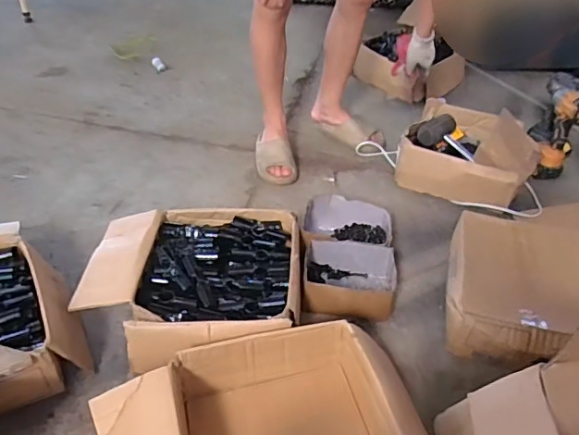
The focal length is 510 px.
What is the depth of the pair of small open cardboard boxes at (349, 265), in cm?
119.1
